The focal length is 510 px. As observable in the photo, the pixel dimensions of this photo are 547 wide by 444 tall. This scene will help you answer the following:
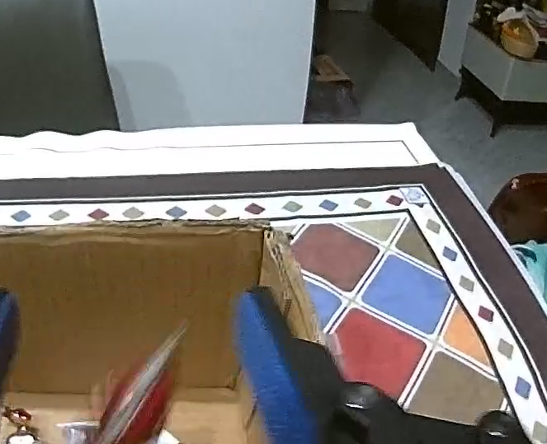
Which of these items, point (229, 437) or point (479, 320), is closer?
point (229, 437)

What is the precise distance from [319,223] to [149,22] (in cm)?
94.3

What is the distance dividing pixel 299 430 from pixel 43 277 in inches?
7.10

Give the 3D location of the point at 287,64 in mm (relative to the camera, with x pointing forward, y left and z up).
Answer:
(1363, -50, 428)

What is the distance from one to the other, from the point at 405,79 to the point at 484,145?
64.9cm

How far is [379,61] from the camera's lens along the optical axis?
2.689 m

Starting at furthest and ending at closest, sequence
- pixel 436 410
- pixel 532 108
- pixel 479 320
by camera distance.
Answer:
1. pixel 532 108
2. pixel 479 320
3. pixel 436 410

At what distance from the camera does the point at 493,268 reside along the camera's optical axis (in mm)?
446

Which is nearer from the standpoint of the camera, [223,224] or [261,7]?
[223,224]

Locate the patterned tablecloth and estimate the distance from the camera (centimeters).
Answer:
[392, 310], 39.8 centimeters

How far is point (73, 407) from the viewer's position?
28.8 centimetres

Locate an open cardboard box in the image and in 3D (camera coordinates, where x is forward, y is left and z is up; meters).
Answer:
[36, 277], at (0.219, 0.109, -0.028)

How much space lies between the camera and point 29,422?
272 mm

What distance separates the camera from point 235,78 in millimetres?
1356

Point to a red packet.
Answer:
(139, 397)

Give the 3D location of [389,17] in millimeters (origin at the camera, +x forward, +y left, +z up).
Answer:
(3164, -840, 1309)

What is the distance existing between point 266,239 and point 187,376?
0.122 m

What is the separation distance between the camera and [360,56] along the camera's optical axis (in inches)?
106.92

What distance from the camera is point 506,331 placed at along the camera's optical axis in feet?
1.270

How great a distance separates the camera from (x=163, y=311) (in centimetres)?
25.2
